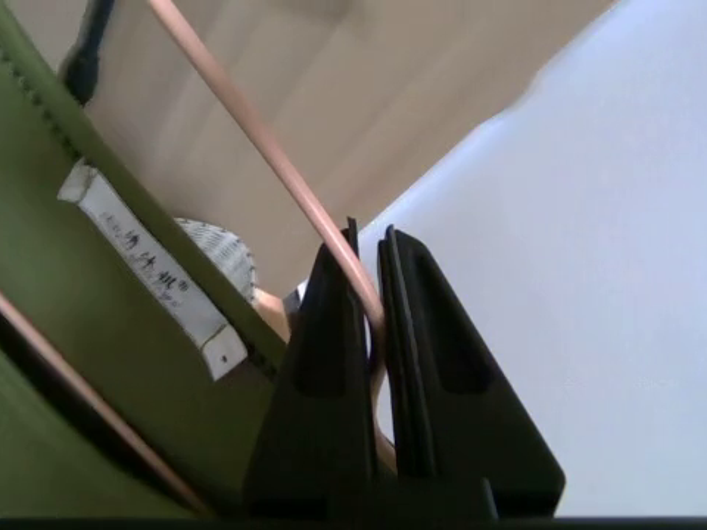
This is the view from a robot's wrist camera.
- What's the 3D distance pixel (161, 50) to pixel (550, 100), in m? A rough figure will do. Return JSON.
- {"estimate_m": 0.68}
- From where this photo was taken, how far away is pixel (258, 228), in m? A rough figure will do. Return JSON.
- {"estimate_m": 1.17}
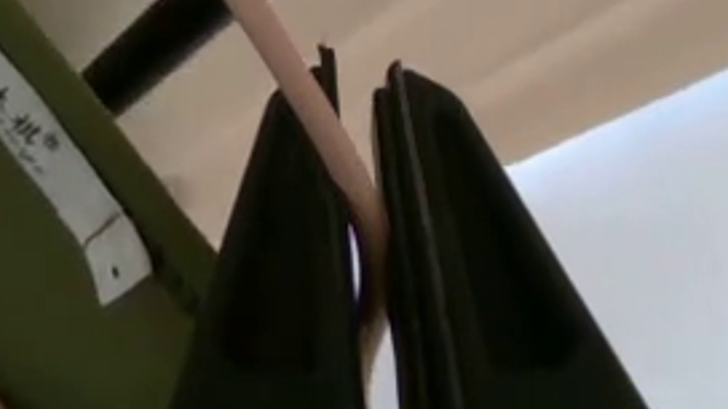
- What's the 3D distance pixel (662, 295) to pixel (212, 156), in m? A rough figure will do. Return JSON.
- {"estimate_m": 0.49}
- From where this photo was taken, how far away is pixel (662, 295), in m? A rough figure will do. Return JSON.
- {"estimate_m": 0.95}
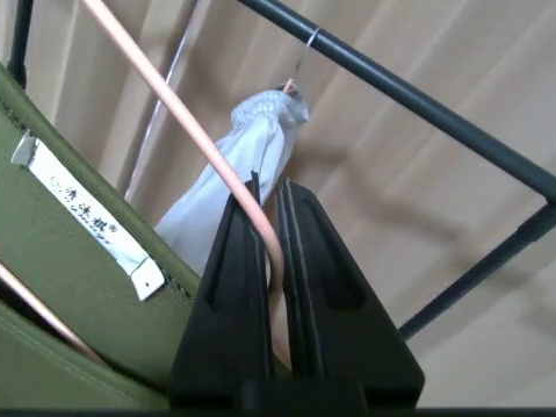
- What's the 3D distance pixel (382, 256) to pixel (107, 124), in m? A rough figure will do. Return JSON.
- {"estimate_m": 0.65}
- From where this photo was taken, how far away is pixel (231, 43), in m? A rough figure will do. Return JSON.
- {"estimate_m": 0.65}
